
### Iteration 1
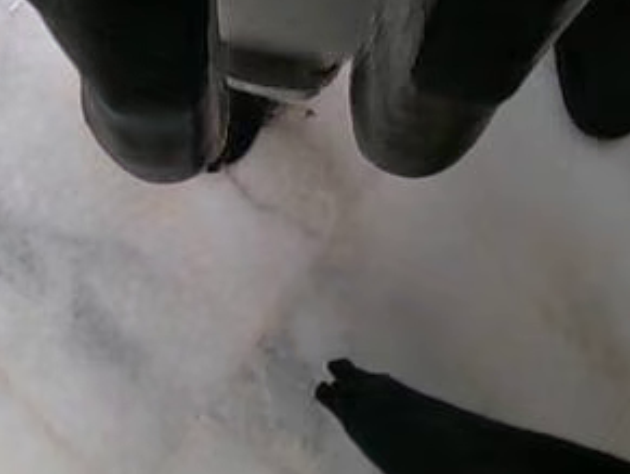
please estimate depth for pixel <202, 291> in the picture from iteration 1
603 millimeters.

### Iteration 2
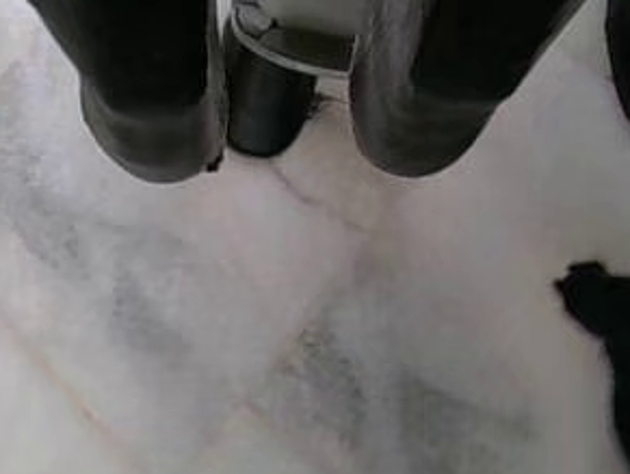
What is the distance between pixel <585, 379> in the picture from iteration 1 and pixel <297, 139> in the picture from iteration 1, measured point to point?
277 millimeters.
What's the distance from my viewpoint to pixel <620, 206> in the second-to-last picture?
649 millimeters.
